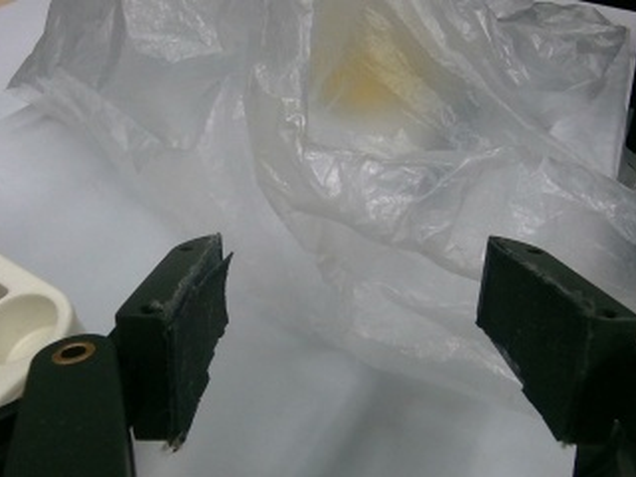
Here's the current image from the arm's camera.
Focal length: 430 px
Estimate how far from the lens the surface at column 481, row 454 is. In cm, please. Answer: 15.0 centimetres
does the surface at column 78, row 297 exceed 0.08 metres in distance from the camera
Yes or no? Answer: yes
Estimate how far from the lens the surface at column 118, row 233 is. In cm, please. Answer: 21.2 centimetres
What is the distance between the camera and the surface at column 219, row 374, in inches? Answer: 6.6 inches
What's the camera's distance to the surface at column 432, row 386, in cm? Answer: 16.6 centimetres
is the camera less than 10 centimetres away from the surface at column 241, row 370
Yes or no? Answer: no
